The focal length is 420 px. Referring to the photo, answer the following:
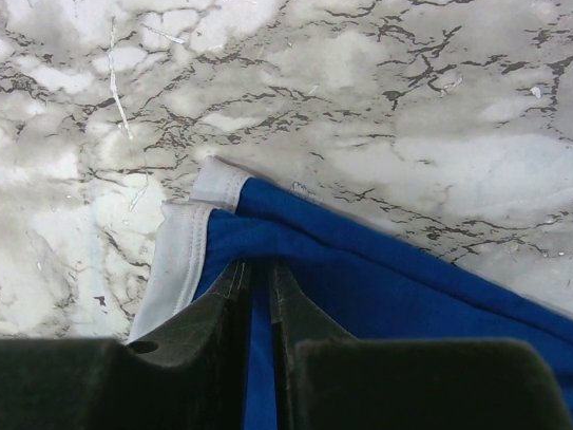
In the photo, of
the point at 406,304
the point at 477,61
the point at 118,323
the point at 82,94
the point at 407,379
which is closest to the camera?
the point at 407,379

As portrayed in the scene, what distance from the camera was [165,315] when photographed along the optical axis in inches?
6.59

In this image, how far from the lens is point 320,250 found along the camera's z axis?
0.451 ft

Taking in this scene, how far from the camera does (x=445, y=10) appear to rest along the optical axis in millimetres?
111

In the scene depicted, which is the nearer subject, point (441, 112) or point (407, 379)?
point (407, 379)

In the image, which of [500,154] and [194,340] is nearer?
[194,340]

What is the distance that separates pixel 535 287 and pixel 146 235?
0.461 feet

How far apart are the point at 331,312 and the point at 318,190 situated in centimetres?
4.2

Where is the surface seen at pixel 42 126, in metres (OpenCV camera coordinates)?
(-0.103, -0.038, 0.172)

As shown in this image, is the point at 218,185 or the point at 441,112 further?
the point at 218,185

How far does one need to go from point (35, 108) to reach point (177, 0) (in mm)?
82

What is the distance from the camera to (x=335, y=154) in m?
0.133

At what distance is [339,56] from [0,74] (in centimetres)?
14.6

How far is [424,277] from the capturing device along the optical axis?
5.13 inches

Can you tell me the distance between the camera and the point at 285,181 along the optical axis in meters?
0.141

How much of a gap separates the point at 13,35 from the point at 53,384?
18.3cm

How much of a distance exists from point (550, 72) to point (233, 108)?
0.092 meters

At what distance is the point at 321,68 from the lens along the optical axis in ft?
0.415

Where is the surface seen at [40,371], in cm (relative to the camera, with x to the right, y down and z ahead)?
(-1.9, 1.2, 3.1)

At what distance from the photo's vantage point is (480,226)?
0.124 meters

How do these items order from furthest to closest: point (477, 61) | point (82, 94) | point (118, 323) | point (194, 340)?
point (118, 323)
point (82, 94)
point (477, 61)
point (194, 340)

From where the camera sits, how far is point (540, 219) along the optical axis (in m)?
0.118

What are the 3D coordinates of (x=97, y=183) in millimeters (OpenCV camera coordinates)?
(-79, -13, 170)
